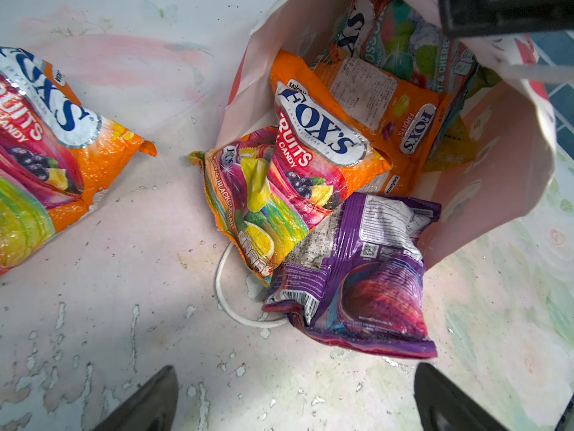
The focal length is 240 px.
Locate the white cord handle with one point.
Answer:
(224, 302)

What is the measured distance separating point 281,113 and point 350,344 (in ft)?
0.542

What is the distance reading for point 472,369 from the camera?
21.7cm

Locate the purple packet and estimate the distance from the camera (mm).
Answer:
(358,276), 169 mm

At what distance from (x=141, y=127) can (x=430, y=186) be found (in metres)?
0.283

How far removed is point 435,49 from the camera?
0.723ft

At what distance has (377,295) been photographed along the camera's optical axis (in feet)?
0.497

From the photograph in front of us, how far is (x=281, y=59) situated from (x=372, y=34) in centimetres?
10.0

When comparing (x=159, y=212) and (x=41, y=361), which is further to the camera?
(x=159, y=212)

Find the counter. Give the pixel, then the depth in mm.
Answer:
(127, 242), 199 mm

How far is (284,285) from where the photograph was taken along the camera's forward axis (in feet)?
0.584

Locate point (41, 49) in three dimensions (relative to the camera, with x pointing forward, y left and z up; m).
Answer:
(0.263, 0.243, 0.154)

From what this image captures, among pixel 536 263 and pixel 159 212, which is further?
pixel 536 263

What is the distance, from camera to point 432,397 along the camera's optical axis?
2.84 inches

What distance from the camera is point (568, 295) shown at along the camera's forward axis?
29.1 cm

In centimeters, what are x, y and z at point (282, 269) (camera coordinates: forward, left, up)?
(18.7, 0.3, -4.1)

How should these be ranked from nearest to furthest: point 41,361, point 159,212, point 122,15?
point 41,361 → point 159,212 → point 122,15

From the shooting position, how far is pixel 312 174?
0.180 meters

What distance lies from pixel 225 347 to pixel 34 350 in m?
0.121

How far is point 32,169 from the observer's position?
0.567 feet
